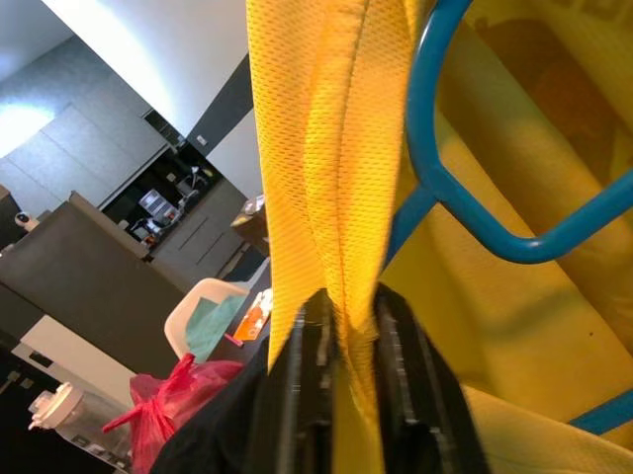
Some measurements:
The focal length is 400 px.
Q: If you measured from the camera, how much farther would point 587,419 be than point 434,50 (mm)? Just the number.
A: 42
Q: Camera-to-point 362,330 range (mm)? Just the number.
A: 92
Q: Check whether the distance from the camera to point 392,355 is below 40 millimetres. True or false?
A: false
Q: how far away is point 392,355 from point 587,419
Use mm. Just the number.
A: 95
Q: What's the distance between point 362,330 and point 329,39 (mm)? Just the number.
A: 65
